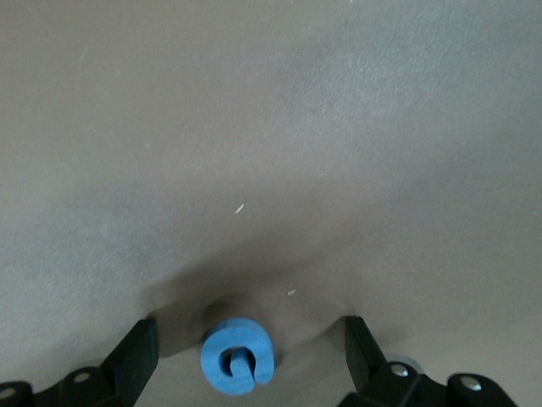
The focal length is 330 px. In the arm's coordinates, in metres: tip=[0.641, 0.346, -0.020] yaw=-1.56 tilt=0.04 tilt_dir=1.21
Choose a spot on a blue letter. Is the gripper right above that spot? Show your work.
Blue letter: pixel (238, 359)
Spot straight below the gripper: (251, 324)
Error right in the image ≈ -0.003 m
Error up in the image ≈ -0.003 m
Image right, in the arm's axes = (cos(yaw), sin(yaw)) = (cos(-1.56), sin(-1.56)) = (0.011, -1.000)
Image up, in the arm's axes = (-sin(yaw), cos(yaw)) = (1.000, 0.011)
Move = error right × image right + error up × image up = -0.003 × (0.011, -1.000) + (-0.003) × (1.000, 0.011) = (-0.003, 0.003) m
New position = tip + move = (0.641, 0.346) + (-0.003, 0.003) = (0.638, 0.349) m
Length of the move = √((-0.003)² + 0.003²) = 0.004 m
Lined up (within 0.02 m)? 0.004 < 0.02, so yes
